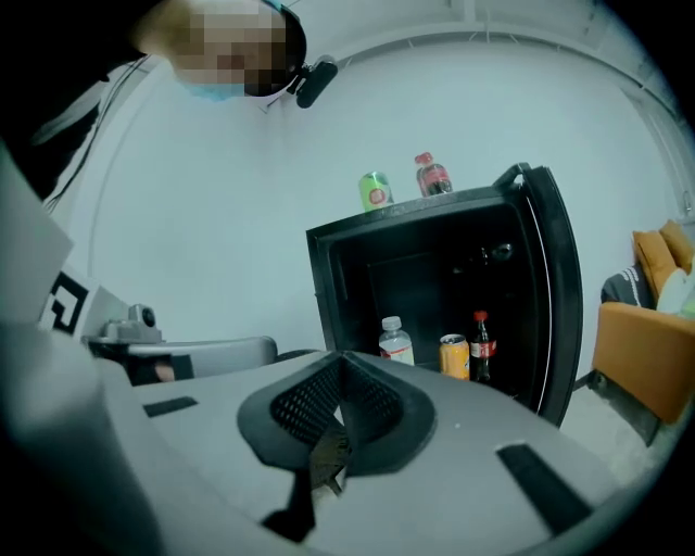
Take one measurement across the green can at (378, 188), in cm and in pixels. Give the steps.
True span ≈ 6.1 cm
Opposite edges: (360, 194), (390, 186)
Span in pixels = sqrt((390 - 360)^2 + (194 - 186)^2) = 31 px
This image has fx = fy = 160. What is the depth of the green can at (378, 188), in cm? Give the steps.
Depth = focal length * true span / span in pixels = 160 * 6.1 / 31 = 31.5 cm
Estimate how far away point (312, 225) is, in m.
0.931
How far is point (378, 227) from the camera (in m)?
0.235
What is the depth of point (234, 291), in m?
0.684
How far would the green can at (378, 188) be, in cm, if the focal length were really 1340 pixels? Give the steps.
Depth = focal length * true span / span in pixels = 1340 * 6.1 / 31 = 263.7 cm
